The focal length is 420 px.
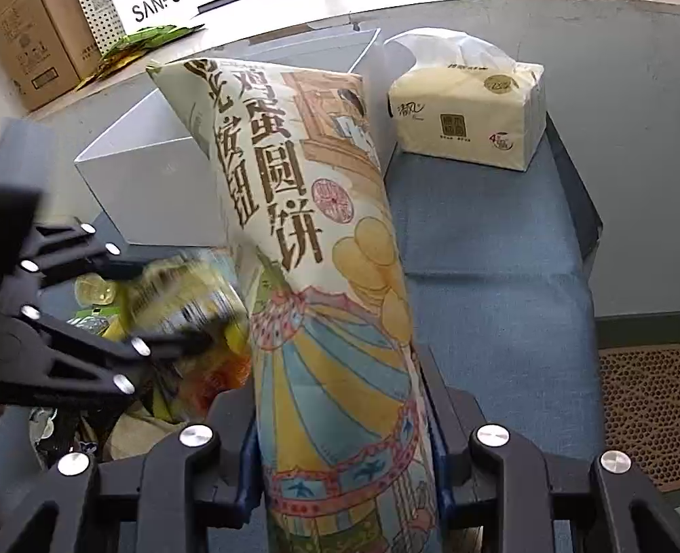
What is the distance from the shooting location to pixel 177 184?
334 mm

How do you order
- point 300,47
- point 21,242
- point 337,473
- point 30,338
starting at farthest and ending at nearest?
point 300,47 → point 30,338 → point 21,242 → point 337,473

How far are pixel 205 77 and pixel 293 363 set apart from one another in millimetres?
86

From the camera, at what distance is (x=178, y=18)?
2.862 ft

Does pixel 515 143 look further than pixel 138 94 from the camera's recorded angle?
No

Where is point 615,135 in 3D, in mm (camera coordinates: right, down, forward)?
(368, -182, 445)

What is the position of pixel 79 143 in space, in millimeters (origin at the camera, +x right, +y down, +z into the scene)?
(-514, -253, 672)

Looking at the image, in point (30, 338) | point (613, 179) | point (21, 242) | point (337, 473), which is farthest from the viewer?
point (613, 179)

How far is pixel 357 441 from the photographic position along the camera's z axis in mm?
79

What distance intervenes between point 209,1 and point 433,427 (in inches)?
48.76

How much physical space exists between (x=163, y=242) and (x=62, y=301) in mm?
152

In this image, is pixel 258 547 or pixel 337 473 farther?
pixel 258 547

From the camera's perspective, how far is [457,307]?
0.894ft

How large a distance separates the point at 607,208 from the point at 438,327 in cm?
45.5

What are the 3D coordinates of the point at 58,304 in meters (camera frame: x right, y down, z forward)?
(-0.328, 0.037, 0.406)

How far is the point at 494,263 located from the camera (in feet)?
0.949

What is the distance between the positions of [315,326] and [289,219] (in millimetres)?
25

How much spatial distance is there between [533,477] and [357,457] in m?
0.035

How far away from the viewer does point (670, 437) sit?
2.001 feet

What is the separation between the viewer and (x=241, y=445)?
0.085m

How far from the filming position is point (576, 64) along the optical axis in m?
0.395

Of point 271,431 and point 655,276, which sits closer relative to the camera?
point 271,431

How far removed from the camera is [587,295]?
0.834ft
